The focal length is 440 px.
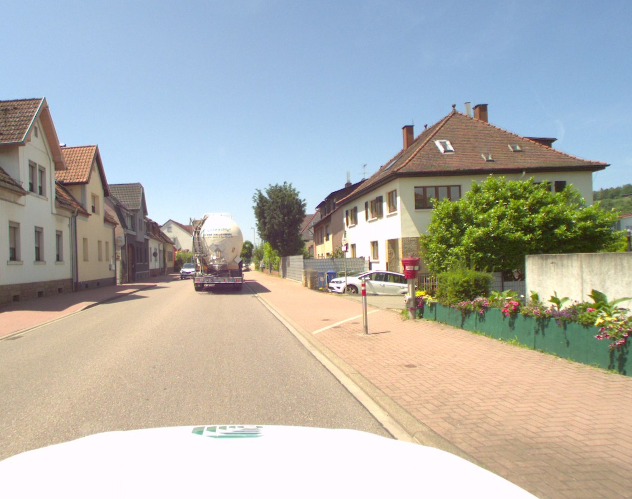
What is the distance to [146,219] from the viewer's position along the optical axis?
4347 centimetres

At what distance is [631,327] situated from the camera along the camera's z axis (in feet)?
18.6

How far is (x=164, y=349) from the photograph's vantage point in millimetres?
7155

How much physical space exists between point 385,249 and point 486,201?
794 centimetres

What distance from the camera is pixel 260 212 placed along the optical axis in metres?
34.8

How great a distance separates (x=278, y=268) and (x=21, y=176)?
26.7 metres

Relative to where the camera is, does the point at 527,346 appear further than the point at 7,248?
No

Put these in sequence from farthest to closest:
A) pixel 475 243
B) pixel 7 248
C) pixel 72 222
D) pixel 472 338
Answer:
1. pixel 72 222
2. pixel 475 243
3. pixel 7 248
4. pixel 472 338

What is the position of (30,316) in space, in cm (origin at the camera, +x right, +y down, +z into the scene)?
(-901, 209, 1226)

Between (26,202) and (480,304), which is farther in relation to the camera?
(26,202)

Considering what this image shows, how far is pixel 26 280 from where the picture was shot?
16288 millimetres

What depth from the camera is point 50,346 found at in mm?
7665

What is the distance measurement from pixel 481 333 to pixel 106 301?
580 inches

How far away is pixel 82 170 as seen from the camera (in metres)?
24.4

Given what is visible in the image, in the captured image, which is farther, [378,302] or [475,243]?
[475,243]

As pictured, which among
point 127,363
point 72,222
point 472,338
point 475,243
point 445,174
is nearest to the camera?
point 127,363

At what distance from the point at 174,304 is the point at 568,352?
39.0 feet

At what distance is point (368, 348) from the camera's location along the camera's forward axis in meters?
7.42

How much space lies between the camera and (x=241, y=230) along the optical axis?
20.8 m

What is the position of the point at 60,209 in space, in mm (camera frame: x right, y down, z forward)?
(-13030, -2073, 20218)

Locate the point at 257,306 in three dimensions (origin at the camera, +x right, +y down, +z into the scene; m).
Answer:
(-2.06, 1.91, 14.65)

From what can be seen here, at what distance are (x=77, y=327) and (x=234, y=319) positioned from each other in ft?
13.2

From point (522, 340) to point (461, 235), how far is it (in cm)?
1447
